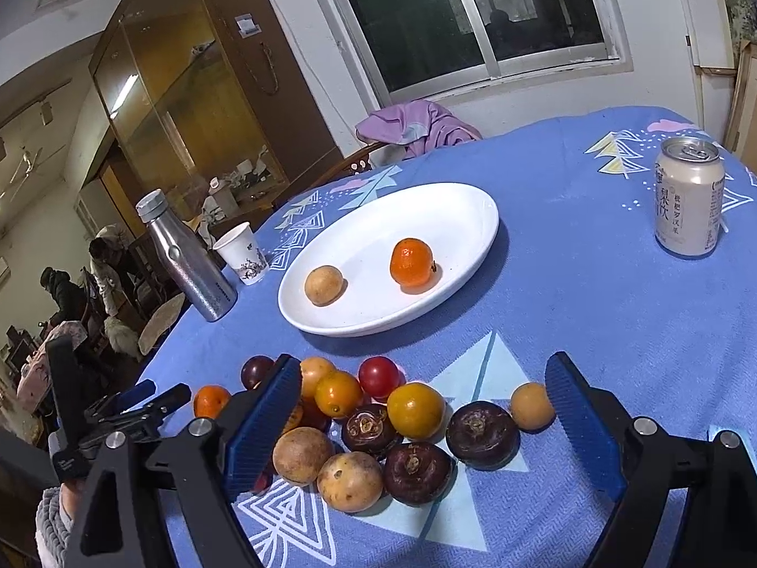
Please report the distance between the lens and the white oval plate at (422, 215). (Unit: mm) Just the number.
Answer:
435
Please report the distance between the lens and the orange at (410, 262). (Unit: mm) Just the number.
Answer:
304
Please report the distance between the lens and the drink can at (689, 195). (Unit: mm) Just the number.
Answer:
198
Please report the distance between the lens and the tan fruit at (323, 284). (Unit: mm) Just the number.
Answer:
351
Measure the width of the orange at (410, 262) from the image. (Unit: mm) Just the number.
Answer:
41
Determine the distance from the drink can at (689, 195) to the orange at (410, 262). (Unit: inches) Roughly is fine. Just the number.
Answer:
10
